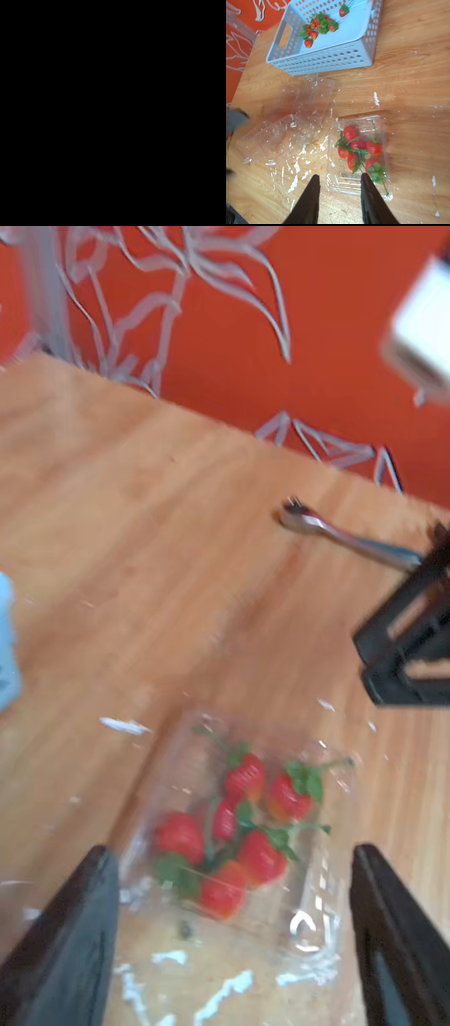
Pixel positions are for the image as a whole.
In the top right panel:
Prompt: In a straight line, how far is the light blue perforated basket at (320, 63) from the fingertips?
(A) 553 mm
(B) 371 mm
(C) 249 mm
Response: C

